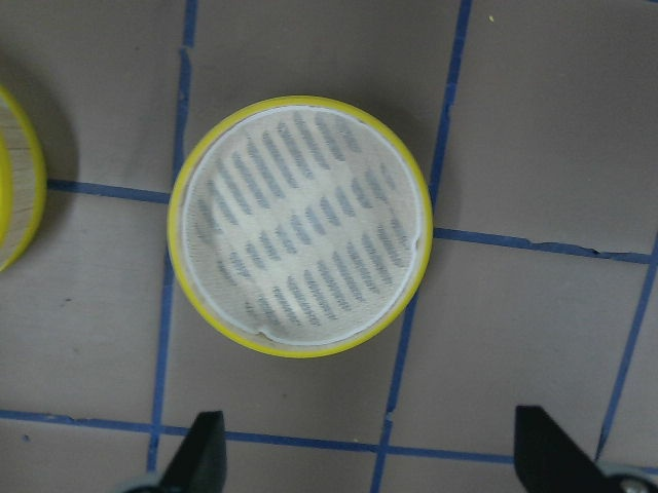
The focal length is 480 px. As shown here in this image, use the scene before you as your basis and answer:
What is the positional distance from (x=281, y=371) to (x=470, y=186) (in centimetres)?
24.8

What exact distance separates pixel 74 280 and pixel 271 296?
182mm

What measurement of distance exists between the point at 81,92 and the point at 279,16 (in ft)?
0.575

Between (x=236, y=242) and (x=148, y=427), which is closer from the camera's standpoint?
(x=236, y=242)

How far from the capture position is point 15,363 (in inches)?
17.66

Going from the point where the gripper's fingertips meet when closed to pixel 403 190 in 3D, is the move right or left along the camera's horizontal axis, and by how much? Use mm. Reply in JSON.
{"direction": "right", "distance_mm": 47}

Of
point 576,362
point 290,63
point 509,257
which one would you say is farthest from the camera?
point 576,362

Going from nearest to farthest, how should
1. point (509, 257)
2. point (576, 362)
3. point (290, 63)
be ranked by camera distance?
point (290, 63) → point (509, 257) → point (576, 362)

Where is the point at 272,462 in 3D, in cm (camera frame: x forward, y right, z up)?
(48.4, -5.9, -21.9)

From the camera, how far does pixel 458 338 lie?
461mm

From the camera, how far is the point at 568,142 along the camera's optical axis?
42.1 centimetres

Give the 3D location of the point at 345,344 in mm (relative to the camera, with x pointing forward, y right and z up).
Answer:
(419, 13, -86)

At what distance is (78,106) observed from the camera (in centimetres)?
39.9

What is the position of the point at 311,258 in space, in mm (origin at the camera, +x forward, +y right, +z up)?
(412, -17, -10)

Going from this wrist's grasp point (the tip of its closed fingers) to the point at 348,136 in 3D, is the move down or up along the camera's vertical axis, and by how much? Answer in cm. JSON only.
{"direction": "up", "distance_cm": 14.5}

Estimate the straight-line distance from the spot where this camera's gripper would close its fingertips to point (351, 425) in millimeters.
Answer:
340

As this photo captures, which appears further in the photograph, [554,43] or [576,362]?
[576,362]

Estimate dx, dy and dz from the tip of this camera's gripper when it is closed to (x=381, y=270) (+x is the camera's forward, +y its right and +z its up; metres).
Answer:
(0.252, 0.032, 0.037)

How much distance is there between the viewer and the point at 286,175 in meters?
0.393

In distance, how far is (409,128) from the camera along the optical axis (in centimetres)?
41.3

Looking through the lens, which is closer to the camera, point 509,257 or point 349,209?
point 349,209

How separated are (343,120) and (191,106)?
0.133 m

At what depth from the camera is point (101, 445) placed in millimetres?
472

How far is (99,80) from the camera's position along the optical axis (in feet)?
1.294

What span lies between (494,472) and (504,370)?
0.117m

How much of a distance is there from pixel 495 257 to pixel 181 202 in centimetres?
28.2

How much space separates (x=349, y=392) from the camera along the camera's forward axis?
1.541 feet
